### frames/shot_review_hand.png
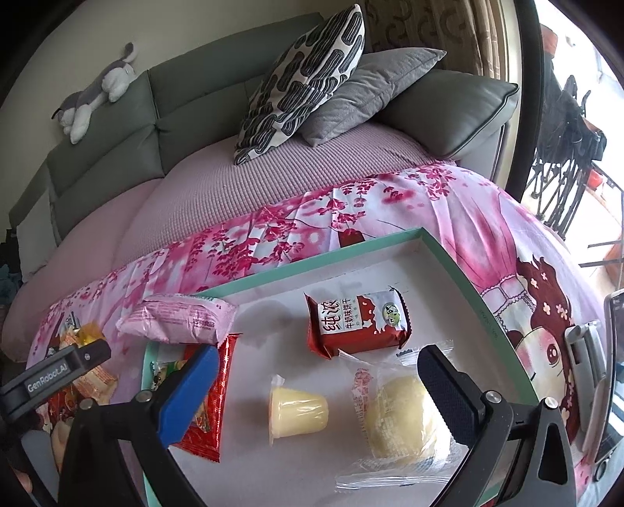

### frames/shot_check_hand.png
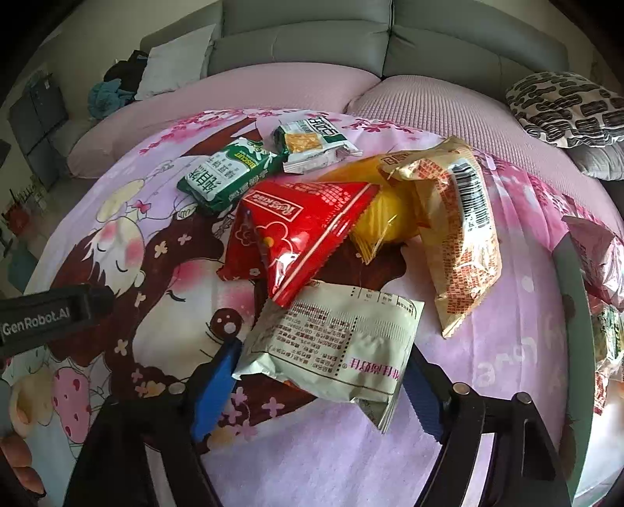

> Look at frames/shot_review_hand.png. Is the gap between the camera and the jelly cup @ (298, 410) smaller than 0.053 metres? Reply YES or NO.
NO.
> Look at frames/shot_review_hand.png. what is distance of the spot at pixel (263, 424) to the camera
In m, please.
0.154
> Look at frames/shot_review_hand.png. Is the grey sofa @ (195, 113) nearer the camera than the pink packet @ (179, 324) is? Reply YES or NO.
NO.
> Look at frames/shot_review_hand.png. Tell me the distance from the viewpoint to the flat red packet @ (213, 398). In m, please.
0.160
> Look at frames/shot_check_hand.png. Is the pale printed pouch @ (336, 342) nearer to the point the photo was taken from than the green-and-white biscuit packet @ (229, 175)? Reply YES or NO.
YES.
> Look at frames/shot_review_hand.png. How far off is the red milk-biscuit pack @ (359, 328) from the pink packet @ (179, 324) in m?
0.143
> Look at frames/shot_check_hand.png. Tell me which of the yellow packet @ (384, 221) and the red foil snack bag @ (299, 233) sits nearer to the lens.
red foil snack bag
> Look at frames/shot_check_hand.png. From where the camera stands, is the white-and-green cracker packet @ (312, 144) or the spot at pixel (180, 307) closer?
spot at pixel (180, 307)
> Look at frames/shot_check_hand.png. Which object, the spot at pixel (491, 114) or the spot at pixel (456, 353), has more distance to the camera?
spot at pixel (491, 114)
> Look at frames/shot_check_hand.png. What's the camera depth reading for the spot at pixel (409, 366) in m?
0.091
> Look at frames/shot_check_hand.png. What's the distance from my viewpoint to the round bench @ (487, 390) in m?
0.094
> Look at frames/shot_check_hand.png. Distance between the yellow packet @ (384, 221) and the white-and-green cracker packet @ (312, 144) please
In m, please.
0.106
